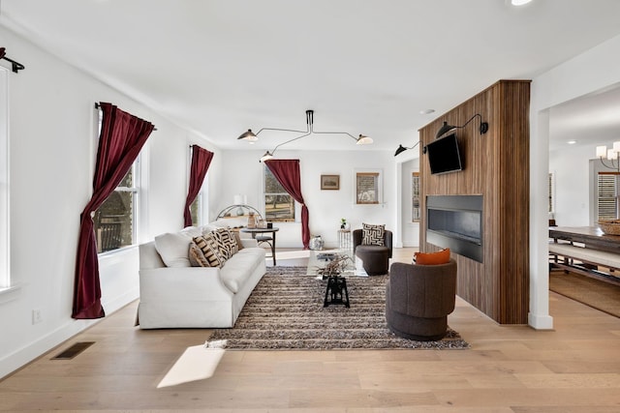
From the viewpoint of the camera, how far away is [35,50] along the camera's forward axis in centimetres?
250

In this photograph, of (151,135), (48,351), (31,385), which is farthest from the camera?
(151,135)

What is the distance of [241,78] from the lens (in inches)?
123

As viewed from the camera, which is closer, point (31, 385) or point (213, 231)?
point (31, 385)

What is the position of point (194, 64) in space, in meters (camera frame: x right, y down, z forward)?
(-1.06, -1.30, 2.80)

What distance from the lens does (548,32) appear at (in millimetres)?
2234

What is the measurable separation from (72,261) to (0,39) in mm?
1868

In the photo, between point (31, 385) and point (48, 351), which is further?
point (48, 351)

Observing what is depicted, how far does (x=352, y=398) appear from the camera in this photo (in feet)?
6.61

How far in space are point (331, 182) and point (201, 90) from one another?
4.60 m

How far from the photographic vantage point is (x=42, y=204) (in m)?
2.58

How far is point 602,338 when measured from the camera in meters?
2.88

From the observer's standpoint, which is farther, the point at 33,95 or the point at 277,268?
the point at 277,268

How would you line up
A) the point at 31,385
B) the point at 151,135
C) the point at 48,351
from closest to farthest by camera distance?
the point at 31,385, the point at 48,351, the point at 151,135

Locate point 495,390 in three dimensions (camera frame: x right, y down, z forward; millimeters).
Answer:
(1275, 1265, 2104)

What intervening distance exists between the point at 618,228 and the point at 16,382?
673cm

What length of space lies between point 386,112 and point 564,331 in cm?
322

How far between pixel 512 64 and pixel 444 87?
2.31 ft

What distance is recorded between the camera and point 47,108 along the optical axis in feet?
8.63

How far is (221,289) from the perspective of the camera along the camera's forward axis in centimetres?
305

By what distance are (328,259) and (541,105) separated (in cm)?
314

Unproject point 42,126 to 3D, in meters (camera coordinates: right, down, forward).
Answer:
(-2.26, -0.68, 2.58)

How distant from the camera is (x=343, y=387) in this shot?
2.14m
